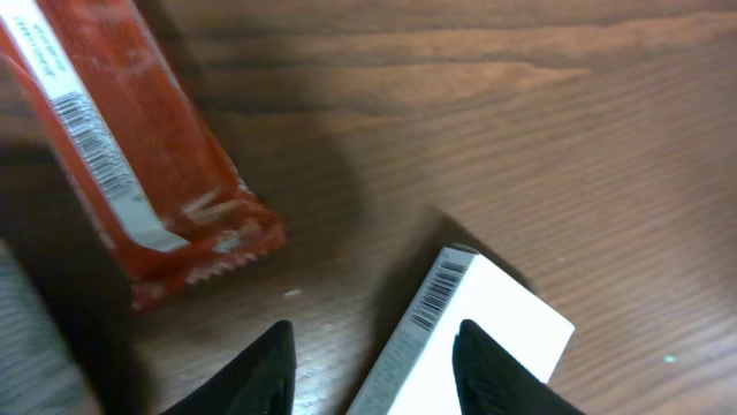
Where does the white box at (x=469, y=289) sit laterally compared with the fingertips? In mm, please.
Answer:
33 mm to the right
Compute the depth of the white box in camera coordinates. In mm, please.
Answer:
roughly 124 mm
